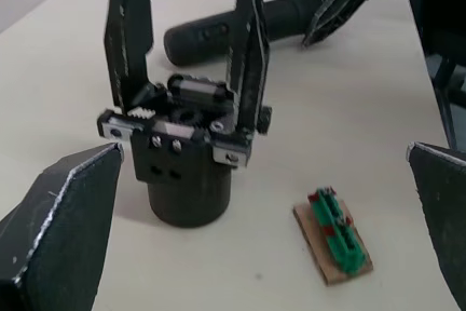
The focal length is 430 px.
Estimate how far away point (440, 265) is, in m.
0.087
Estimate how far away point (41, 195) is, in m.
0.069
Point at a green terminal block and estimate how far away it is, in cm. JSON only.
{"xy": [348, 256], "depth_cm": 20.6}
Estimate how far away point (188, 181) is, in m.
0.206
